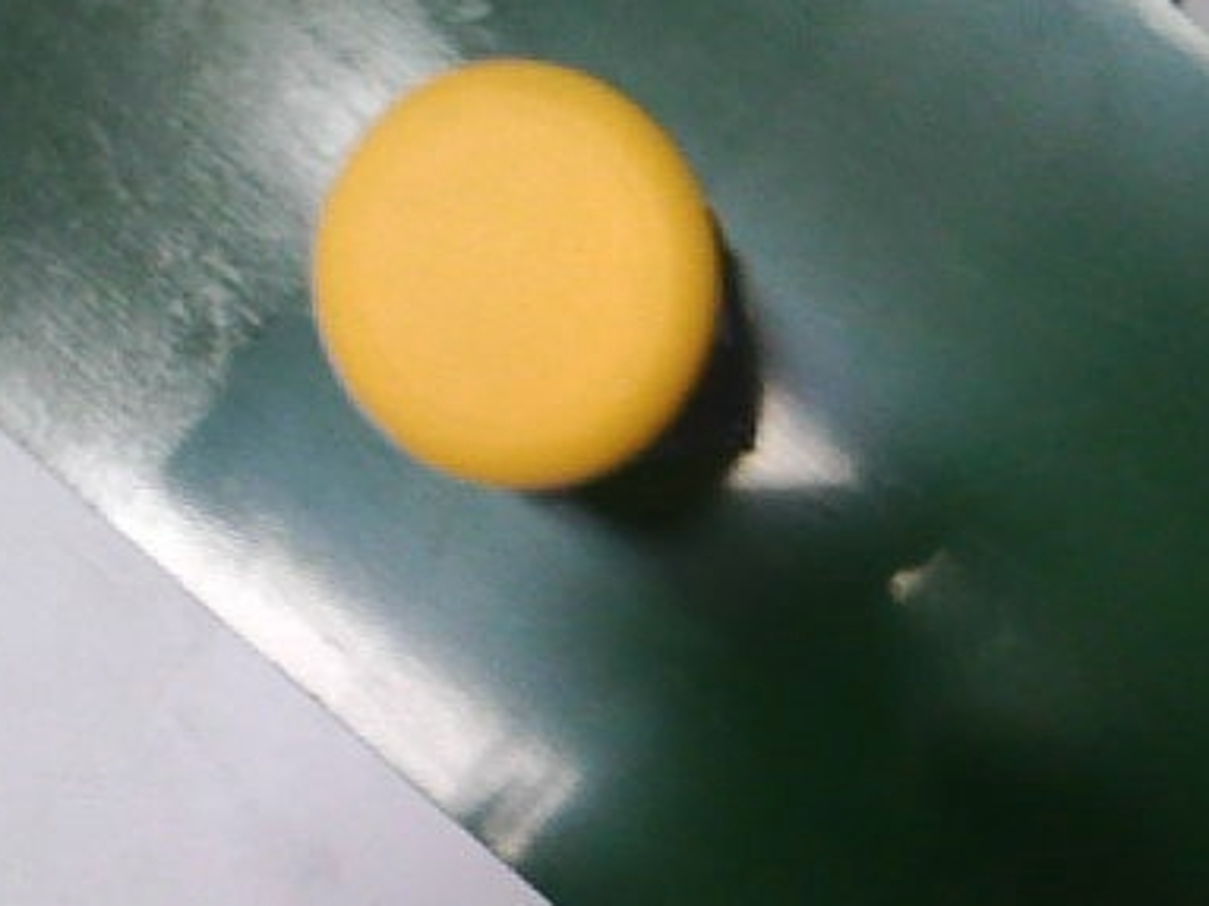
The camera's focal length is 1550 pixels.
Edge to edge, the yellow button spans 3.2 cm.
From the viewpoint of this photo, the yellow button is 11.9 cm away.
